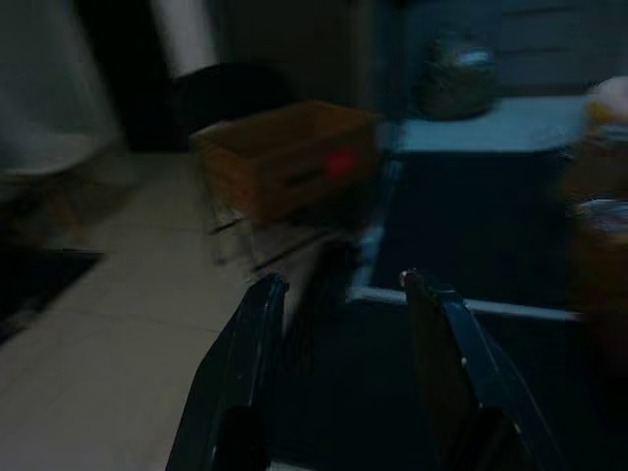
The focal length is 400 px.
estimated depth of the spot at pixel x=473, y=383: 6.7 cm
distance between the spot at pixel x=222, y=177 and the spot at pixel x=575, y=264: 91.9 cm
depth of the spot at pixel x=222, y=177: 96.8 cm
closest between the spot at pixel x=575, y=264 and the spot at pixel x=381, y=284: The spot at pixel x=575, y=264
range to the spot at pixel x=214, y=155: 96.0 cm
